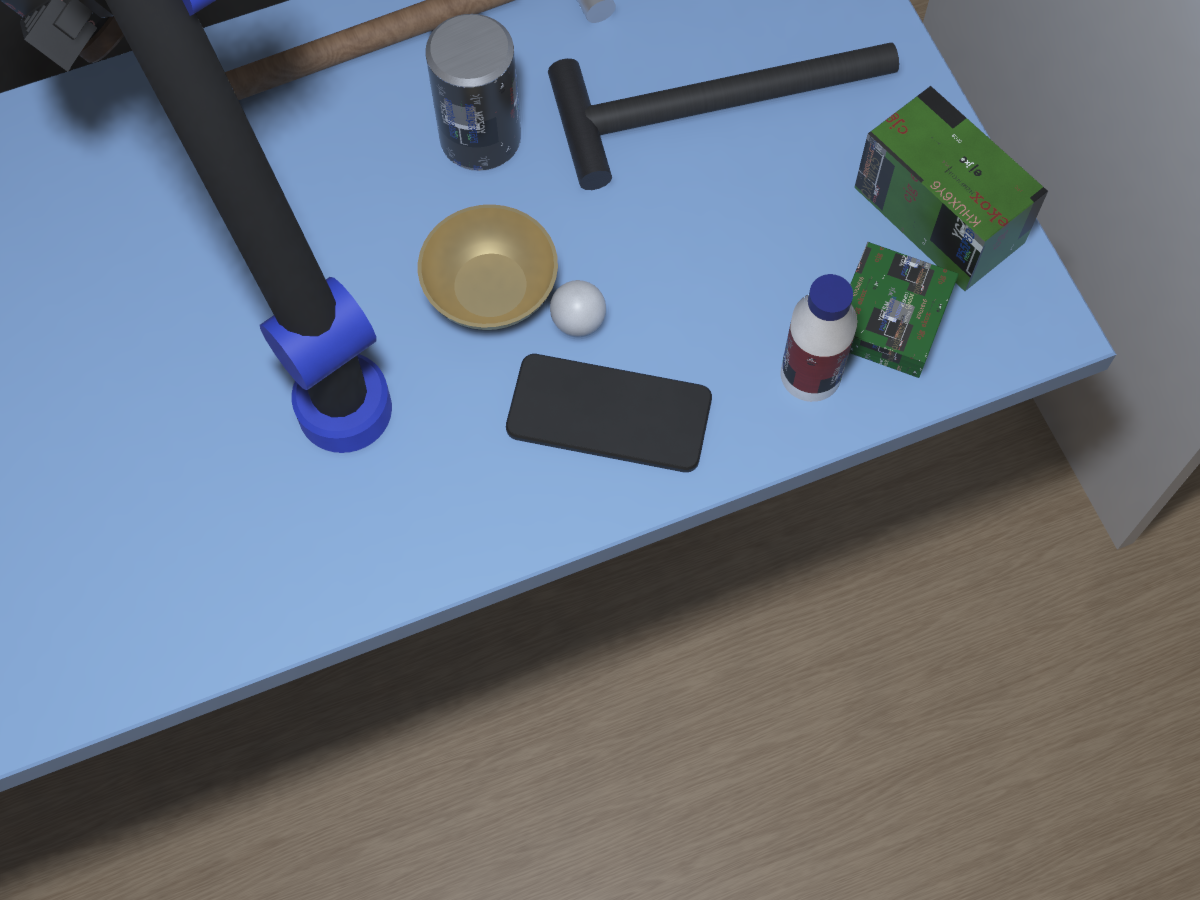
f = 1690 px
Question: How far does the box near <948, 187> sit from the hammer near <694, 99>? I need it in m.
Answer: 0.22 m

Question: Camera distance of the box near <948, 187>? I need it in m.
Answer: 1.26 m

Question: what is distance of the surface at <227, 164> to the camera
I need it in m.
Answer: 1.00 m

